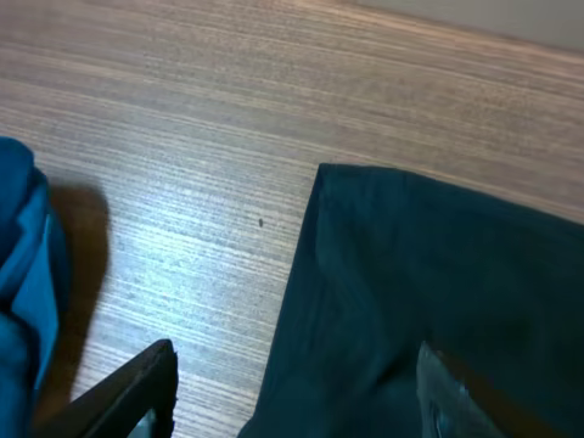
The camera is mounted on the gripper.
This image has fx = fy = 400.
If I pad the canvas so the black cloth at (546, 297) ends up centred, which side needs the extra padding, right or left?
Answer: Right
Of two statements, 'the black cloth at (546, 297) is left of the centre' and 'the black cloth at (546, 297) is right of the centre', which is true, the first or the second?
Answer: The second
